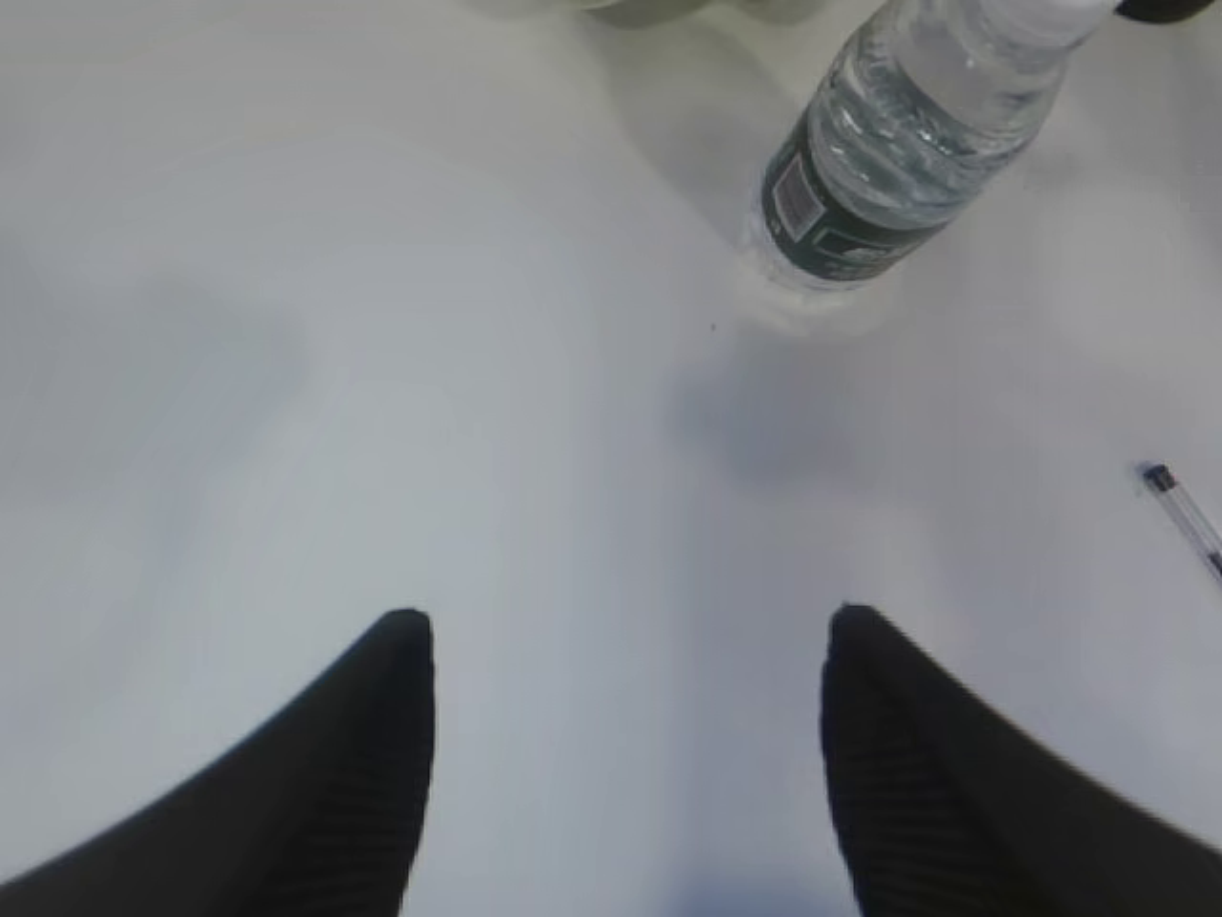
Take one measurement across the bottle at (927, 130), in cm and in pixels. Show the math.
Physical size ≈ 5.7 cm
Edge pixels: (830, 69), (998, 175)
Apparent size = √((998 − 830)² + (175 − 69)²) = 199 px
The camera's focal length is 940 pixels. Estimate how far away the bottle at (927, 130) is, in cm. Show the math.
Distance from the camera = focal length × physical size ÷ apparent size = 940 × 5.7 ÷ 199 = 26.9 cm
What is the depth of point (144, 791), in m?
0.314
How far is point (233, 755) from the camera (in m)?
0.084
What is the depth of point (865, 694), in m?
0.102
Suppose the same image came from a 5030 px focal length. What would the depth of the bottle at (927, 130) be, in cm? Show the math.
Distance from the camera = focal length × physical size ÷ apparent size = 5030 × 5.7 ÷ 199 = 144.1 cm
